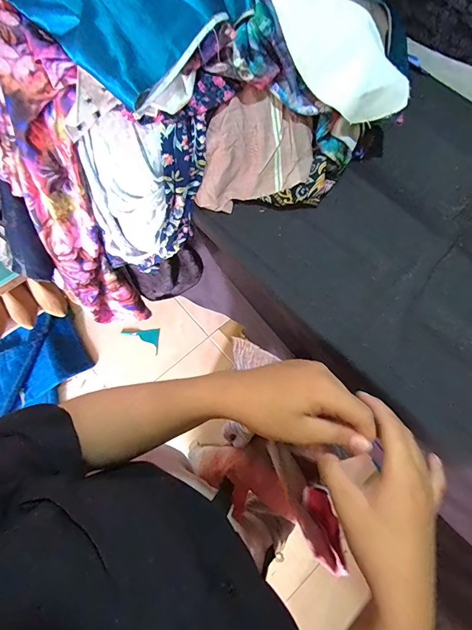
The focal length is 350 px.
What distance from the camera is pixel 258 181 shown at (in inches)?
18.91

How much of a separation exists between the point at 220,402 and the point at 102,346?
116.7 centimetres

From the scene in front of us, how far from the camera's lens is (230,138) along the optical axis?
45.1 cm

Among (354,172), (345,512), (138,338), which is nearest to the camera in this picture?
(345,512)

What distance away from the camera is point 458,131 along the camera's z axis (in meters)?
0.559

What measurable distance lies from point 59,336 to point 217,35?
114.8 centimetres

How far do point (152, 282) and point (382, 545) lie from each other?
24.45 inches

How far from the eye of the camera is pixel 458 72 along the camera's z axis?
2.256 feet

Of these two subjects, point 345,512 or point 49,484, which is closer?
point 49,484

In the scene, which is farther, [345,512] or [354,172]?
[354,172]

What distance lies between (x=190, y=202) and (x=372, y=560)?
0.439 metres

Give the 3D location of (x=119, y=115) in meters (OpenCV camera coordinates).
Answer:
(-0.139, -0.237, 0.417)

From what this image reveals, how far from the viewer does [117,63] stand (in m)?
0.363

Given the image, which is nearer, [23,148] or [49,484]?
[49,484]

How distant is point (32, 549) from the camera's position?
19.5 centimetres

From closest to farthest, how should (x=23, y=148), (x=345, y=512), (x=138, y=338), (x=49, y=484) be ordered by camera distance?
(x=49, y=484), (x=345, y=512), (x=23, y=148), (x=138, y=338)

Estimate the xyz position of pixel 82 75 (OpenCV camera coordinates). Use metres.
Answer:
(-0.172, -0.267, 0.390)

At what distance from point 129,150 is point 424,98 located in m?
0.489

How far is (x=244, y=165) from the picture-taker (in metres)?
0.471

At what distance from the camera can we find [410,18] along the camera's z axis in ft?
2.187

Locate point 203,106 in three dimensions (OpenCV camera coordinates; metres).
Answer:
(-0.039, -0.255, 0.428)

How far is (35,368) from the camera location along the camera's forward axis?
49.01 inches

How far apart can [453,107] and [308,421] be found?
598 mm
